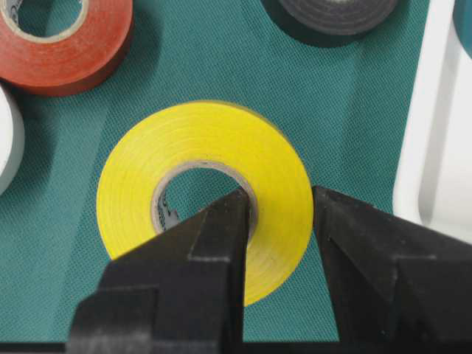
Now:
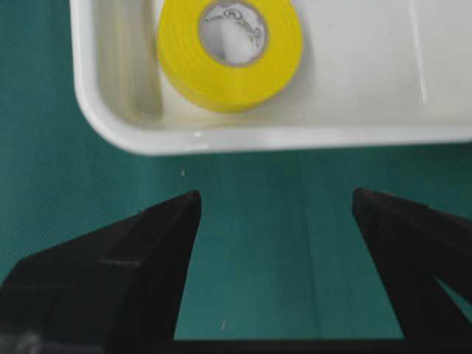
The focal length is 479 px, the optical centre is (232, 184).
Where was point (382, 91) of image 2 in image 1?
out of view
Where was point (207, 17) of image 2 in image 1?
out of view
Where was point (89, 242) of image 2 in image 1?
on the gripper
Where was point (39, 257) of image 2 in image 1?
on the gripper
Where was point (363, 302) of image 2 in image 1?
out of view
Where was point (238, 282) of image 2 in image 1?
out of view
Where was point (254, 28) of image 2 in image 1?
out of view
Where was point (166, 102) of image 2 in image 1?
[436, 209]
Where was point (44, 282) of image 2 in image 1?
on the gripper
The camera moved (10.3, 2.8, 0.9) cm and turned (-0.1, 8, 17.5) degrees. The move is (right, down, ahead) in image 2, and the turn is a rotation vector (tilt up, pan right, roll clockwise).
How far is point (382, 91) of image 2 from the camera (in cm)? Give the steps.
Same point in image 1: out of view, so can't triangulate
Depth by eye ≈ 28.7 cm
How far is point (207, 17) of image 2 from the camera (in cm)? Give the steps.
Same point in image 1: out of view, so can't triangulate
Depth by eye ≈ 24.7 cm
